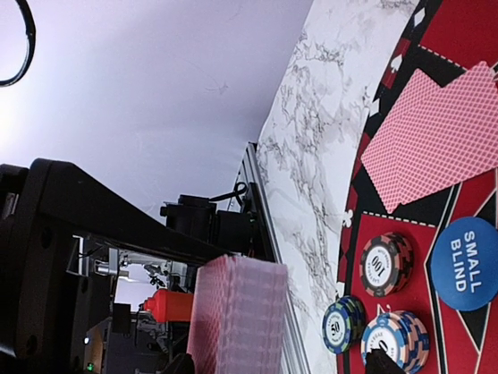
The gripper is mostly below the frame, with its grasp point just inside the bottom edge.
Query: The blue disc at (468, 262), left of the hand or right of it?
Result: Right!
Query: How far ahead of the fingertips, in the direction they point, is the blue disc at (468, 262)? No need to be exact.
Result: Close to 0.05 m.
